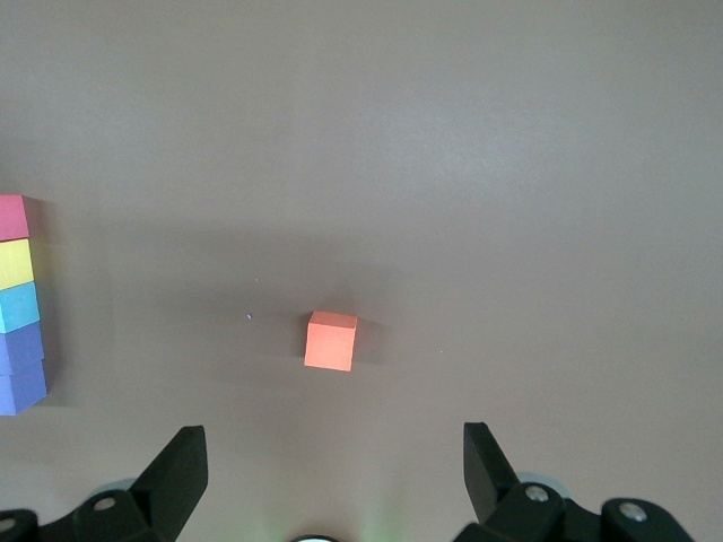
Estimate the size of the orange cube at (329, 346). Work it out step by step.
True span ≈ 7.4 cm
Edges: (327, 367), (334, 314)
Span in pixels = √((334 − 327)² + (367 − 314)²) = 53 px
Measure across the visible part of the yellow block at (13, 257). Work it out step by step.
True span ≈ 5.9 cm
Edges: (11, 242), (17, 284)
Span in pixels = √((17 − 11)² + (284 − 242)²) = 42 px
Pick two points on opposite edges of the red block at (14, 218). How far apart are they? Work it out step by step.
True span ≈ 6.2 cm
Edges: (14, 194), (14, 239)
Span in pixels = 239 − 194 = 45 px
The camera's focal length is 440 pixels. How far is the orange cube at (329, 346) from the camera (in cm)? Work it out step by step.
Distance from the camera = focal length × true span / span in pixels = 440 × 7.4 / 53 = 61.4 cm
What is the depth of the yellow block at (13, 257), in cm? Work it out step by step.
Distance from the camera = focal length × true span / span in pixels = 440 × 5.9 / 42 = 61.8 cm
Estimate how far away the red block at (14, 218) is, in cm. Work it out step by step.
Distance from the camera = focal length × true span / span in pixels = 440 × 6.2 / 45 = 60.6 cm
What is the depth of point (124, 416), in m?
0.672
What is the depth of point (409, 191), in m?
0.589
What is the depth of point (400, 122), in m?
0.571
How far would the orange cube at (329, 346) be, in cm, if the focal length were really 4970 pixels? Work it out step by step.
Distance from the camera = focal length × true span / span in pixels = 4970 × 7.4 / 53 = 693.9 cm
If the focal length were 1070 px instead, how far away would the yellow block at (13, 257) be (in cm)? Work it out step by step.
Distance from the camera = focal length × true span / span in pixels = 1070 × 5.9 / 42 = 150.3 cm
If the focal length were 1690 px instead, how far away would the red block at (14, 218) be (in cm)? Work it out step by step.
Distance from the camera = focal length × true span / span in pixels = 1690 × 6.2 / 45 = 232.8 cm
